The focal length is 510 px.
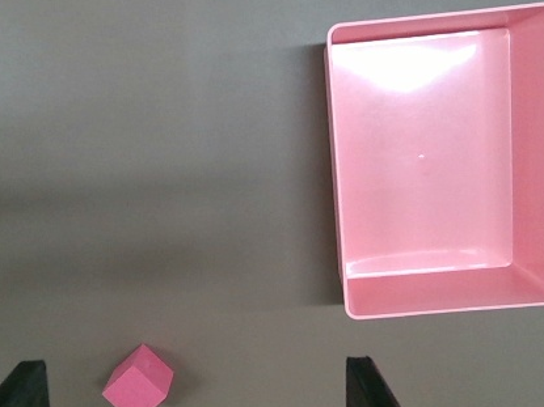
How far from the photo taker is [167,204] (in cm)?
64.7

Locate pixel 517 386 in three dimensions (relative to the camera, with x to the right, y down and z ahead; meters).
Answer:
(0.326, 0.244, 0.711)

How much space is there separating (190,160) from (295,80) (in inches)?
6.45

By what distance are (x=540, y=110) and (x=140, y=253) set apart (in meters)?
0.507

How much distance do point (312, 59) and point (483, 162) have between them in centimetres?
24.7

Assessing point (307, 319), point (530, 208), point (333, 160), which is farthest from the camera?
point (307, 319)

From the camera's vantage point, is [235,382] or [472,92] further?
[235,382]

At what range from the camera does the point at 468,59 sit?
61.8cm

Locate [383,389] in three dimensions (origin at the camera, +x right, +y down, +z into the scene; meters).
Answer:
(0.027, 0.046, 0.131)

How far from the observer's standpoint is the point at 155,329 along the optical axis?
0.683 meters

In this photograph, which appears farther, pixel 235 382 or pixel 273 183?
pixel 235 382

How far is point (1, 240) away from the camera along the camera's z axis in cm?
65.1

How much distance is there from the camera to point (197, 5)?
0.596 meters

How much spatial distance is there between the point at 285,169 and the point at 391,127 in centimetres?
14.0

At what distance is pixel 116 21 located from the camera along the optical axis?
1.958 feet

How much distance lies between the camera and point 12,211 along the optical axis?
0.643 m

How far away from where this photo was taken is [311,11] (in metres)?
0.602

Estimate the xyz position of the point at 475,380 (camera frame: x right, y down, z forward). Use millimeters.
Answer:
(270, 236, 708)

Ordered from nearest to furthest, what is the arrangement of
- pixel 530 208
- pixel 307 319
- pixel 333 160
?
1. pixel 333 160
2. pixel 530 208
3. pixel 307 319

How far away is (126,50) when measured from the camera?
60.4 cm

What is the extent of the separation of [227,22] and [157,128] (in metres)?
0.156

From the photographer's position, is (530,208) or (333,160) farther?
(530,208)

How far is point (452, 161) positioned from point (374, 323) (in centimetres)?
23.3
